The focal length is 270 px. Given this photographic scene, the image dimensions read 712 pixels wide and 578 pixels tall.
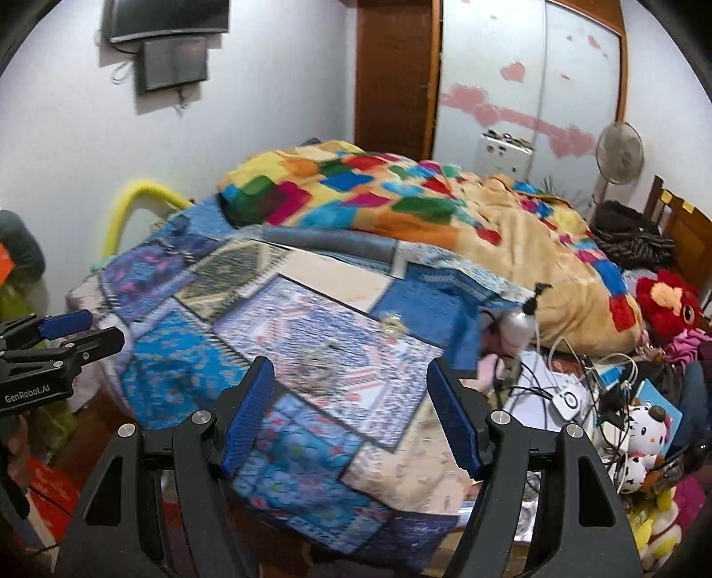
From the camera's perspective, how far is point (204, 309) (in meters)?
0.44

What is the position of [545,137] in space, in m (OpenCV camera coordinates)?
(1.441, -1.145, 1.359)

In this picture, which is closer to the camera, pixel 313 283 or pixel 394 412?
pixel 394 412

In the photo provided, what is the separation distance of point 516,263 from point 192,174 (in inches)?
60.99

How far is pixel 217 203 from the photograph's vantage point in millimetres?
836

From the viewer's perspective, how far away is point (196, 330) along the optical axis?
1.308 ft

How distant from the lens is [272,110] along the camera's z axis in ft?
5.23

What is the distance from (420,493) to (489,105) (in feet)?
7.19

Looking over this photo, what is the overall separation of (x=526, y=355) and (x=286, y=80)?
2193 mm

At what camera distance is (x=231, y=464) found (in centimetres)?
6.7

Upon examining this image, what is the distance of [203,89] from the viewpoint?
3.376 ft

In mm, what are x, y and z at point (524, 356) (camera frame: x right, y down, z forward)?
(352, 124, 456)

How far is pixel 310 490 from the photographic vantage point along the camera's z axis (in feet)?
0.87

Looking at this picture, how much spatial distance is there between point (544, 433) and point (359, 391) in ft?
0.91

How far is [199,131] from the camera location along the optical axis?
1155 mm

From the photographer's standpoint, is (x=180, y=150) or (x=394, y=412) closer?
(x=394, y=412)

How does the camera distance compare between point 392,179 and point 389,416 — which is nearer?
point 389,416

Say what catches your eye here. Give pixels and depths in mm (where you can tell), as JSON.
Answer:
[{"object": "blue patchwork bedspread", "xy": [187, 369], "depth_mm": 347}, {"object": "crumpled clear plastic wrapper", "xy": [316, 360]}, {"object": "small pale wrapper", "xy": [394, 323], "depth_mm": 416}]
